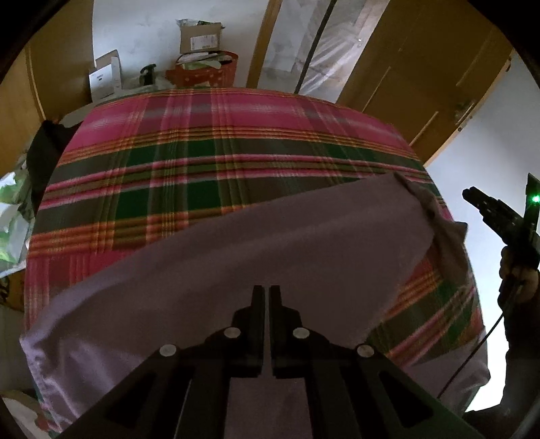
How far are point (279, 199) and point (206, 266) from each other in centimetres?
10.0

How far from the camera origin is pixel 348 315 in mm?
179

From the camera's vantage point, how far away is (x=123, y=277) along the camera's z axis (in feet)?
0.460

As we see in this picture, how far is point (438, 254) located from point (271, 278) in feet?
0.927

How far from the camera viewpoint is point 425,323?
19.4 cm

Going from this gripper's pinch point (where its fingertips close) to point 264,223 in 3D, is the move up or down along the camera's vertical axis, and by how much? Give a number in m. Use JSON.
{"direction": "up", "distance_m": 0.048}

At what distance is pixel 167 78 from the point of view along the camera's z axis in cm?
71.2

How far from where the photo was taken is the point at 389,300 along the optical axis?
0.197 m

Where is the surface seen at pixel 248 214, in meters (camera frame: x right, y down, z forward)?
(-0.019, -0.021, 0.194)

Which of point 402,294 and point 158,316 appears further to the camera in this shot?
point 402,294

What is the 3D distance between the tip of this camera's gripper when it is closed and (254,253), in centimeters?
5.4

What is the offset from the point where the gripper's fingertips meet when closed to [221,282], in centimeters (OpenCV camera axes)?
(-3.7, 0.2, 3.0)

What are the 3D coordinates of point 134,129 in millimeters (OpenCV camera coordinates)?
(-188, -153, 219)

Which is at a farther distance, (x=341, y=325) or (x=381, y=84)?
(x=381, y=84)

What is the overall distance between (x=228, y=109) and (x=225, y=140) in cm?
8.1

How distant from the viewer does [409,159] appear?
359mm

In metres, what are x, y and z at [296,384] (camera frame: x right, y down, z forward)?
(0.023, 0.116, 0.133)

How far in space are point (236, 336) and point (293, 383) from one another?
0.317 ft

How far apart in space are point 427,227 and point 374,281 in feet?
0.555

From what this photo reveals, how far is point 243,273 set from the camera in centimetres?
16.9

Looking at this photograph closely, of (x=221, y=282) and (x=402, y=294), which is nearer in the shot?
(x=221, y=282)

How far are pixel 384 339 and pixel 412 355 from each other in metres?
0.056

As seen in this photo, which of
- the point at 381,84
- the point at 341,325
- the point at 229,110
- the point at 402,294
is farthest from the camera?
the point at 381,84

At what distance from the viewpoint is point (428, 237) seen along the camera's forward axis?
0.255 m

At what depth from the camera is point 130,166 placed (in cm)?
19.2

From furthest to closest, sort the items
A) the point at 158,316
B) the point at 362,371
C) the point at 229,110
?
the point at 229,110, the point at 158,316, the point at 362,371

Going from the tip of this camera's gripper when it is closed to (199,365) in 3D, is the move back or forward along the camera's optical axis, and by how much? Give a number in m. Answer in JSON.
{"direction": "back", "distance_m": 0.068}
